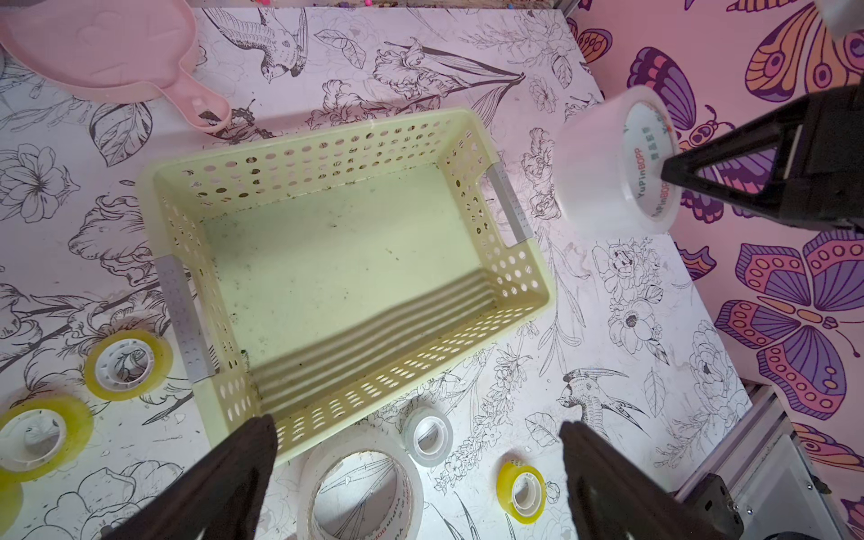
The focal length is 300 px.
- How far is the yellow roll located at 520,482 from the small roll located at 427,434? A rough figure will do. Reply in plain English.
- Somewhere around 12 cm.
- For my lab report, what is the width of the yellow roll located at 520,482? A rough figure will do. Reply in plain English.
- 5 cm or so.
- Checking: how far is the small roll located at 427,434 from my camera right now? A rough figure will do. Reply in plain English.
- The small roll located at 427,434 sits about 30 cm away.
- For this image, determine the depth of the yellow roll located at 520,482. A rough figure will do. Reply in plain English.
- Close to 32 cm.
